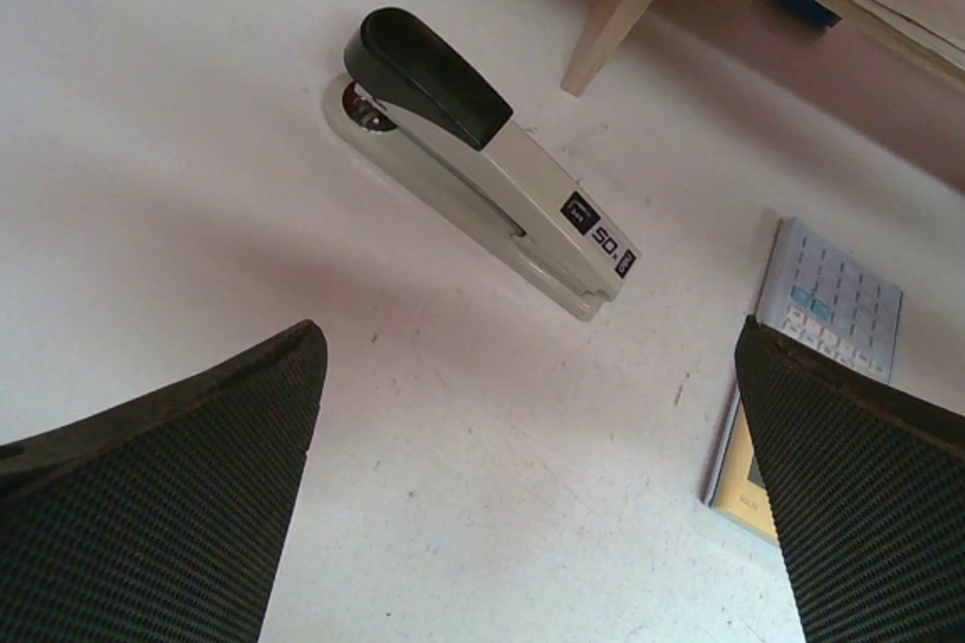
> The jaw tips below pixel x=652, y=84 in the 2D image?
Yep.
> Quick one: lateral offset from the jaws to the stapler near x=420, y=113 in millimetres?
42 left
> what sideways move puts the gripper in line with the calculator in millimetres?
148 right
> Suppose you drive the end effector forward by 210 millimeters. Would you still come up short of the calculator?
Nope.
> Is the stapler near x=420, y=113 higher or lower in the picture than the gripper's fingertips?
Higher.
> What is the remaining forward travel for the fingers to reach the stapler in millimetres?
119
